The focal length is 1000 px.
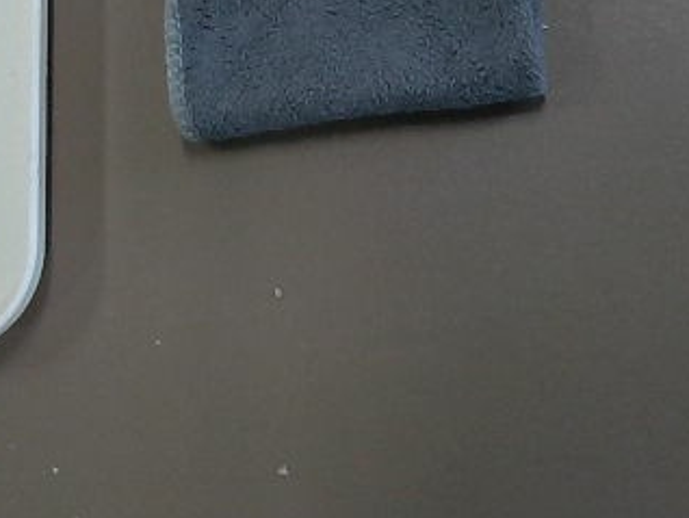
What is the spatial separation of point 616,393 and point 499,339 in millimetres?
38

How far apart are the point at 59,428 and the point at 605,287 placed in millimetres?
187

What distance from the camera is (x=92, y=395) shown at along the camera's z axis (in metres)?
0.347

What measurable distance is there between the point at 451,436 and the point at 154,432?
9.9 cm

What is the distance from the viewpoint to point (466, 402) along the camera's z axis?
311 mm

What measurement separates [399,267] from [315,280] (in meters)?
0.028

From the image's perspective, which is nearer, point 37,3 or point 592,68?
point 592,68

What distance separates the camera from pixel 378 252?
322 millimetres

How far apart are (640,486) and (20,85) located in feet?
0.814

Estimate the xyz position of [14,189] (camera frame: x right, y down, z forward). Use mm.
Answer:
(-116, -25, 359)

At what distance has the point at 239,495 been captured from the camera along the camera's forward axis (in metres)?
0.330

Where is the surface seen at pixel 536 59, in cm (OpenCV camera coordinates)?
(5.9, -6.1, 30.0)

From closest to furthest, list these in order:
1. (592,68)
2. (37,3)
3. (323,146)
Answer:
(592,68)
(323,146)
(37,3)

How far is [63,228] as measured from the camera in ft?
1.164

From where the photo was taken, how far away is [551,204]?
30.8 centimetres

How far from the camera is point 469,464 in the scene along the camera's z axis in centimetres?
31.0

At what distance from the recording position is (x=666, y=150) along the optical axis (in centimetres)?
29.9

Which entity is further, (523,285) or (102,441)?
(102,441)

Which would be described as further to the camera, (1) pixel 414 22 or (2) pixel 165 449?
(2) pixel 165 449

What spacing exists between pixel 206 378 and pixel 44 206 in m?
0.086

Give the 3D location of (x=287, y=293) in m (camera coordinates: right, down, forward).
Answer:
(-0.019, 0.011, 0.330)

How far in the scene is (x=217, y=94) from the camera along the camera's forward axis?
32.7 centimetres

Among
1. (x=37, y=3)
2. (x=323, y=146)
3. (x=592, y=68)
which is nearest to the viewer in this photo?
(x=592, y=68)
